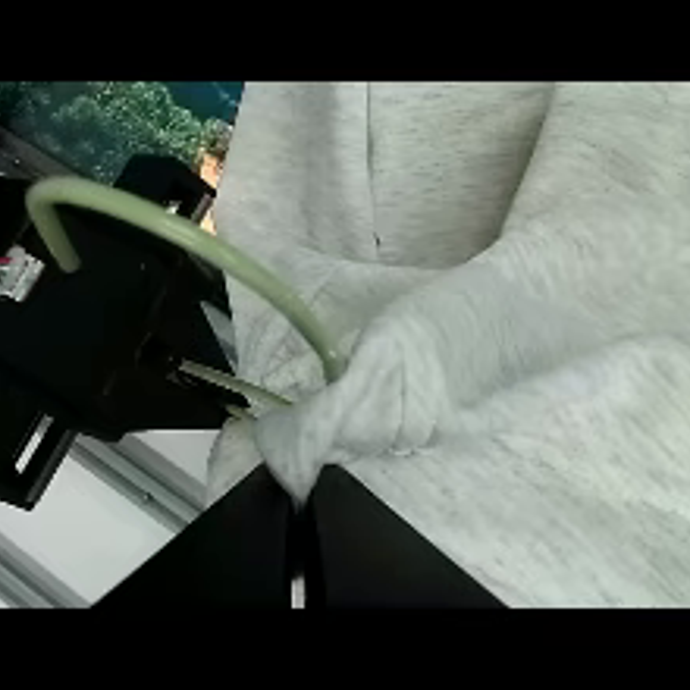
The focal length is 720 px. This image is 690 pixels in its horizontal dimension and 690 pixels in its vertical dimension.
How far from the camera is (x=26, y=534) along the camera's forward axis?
0.538 metres

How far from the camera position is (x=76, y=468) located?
516 millimetres

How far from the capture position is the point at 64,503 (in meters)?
0.523

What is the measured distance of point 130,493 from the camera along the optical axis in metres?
0.502

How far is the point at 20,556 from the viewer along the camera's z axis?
0.540 meters

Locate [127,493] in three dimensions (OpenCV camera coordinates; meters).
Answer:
(-0.156, 0.107, 0.503)

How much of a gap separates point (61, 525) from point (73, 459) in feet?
0.180

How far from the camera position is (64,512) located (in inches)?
20.64

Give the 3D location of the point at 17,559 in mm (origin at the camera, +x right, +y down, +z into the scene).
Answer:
(-256, 168, 541)

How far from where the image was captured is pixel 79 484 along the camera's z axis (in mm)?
517

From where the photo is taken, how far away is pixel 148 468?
0.493 meters

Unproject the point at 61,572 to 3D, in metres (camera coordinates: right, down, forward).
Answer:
(-0.217, 0.174, 0.530)

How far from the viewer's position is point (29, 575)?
1.764 ft
